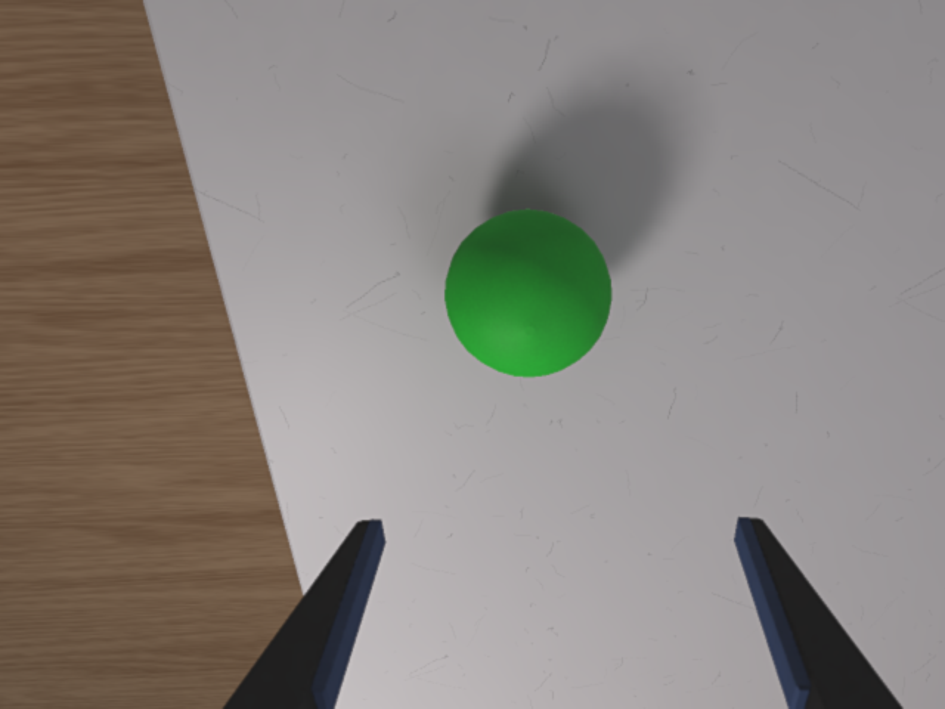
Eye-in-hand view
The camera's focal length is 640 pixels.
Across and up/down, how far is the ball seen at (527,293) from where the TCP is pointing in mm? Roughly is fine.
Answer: 9 millimetres to the left / 15 millimetres up.
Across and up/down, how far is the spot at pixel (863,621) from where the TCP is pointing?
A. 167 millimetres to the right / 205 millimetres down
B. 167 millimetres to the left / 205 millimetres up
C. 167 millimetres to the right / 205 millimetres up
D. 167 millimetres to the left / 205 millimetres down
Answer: A
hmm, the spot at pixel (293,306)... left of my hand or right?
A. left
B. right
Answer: A
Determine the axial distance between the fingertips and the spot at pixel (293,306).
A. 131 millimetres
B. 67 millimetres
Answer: A
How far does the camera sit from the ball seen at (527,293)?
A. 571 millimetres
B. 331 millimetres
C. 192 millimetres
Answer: C
